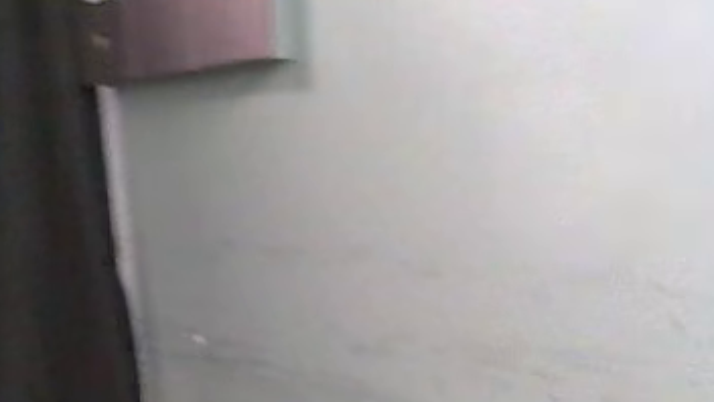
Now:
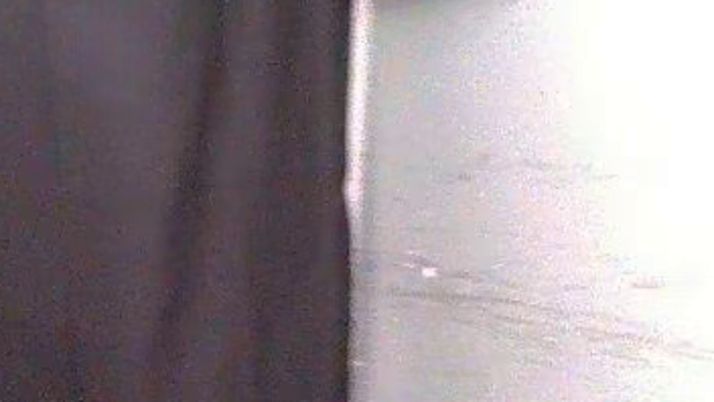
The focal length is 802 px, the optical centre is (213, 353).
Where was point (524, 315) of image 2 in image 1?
[275, 375]
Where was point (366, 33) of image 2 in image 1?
[117, 129]
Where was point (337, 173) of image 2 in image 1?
[109, 257]
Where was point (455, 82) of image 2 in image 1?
[195, 177]
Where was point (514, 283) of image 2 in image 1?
[264, 348]
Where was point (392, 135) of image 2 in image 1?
[152, 219]
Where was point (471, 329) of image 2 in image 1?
[238, 387]
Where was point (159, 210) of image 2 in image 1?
out of view
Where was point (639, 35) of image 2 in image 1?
[326, 149]
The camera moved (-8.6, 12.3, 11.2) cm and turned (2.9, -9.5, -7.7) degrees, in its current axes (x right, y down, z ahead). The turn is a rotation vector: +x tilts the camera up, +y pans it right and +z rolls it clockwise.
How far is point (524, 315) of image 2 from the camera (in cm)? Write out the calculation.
In image 1: (275, 375)
Lens distortion: small
Corrected for the turn = (275, 375) rotated by (-2.9, 9.5, 7.7) degrees = (405, 434)
Shift in x = 405 - 524 = -119 px
Pixels from centre = 405 - 213 = 192 px
Depth = (focal length * move right - pixels from centre * move ahead) / shift = (802 * (-8.6) - 192 * 11.2) / (-119) = (-6897.2 - 2150.4) / (-119) = -9047.6 / (-119) = 76.0 cm
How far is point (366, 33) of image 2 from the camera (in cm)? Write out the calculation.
In image 1: (117, 129)
Lens distortion: small
Corrected for the turn = (117, 129) rotated by (-2.9, 9.5, 7.7) degrees = (278, 171)
Shift in y = 171 - 33 = 138 px
Pixels from centre = 171 - 353 = -182 px
Depth = (focal length * move down - pixels from centre * move ahead) / shift = (802 * 12.3 - (-182) * 11.2) / 138 = (9864.6 - (-2038.4)) / 138 = 11903 / 138 = 86.3 cm
